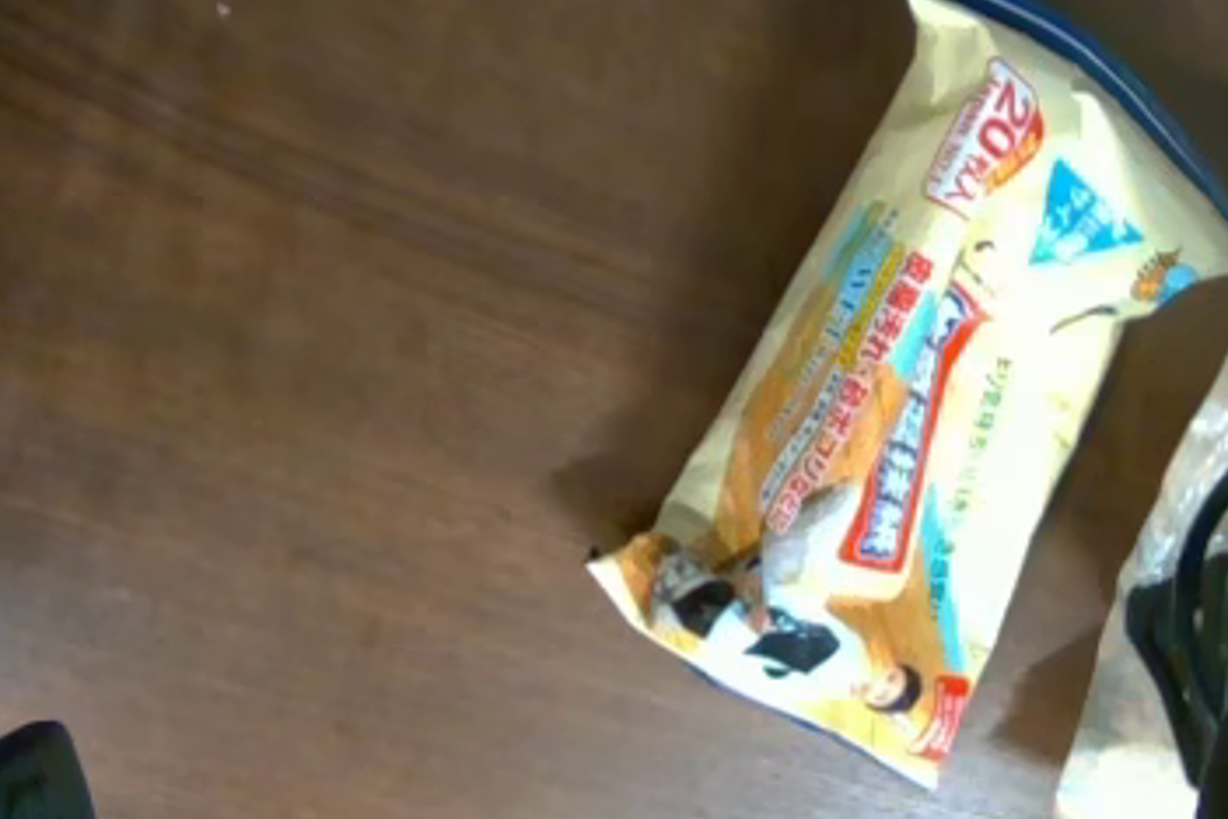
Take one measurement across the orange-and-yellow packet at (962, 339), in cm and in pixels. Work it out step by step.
Real size ≈ 19.5 cm
Endpoints: (757, 699), (1118, 67)
Apparent size = √((1118 - 757)² + (699 - 67)²) = 728 px
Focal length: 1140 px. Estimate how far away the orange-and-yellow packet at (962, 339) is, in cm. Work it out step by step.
Depth = focal length × real size / apparent size = 1140 × 19.5 / 728 = 30.5 cm
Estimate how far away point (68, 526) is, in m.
0.317
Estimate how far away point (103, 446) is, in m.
0.316
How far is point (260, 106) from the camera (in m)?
0.309
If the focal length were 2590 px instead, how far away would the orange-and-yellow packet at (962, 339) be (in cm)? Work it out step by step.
Depth = focal length × real size / apparent size = 2590 × 19.5 / 728 = 69.4 cm
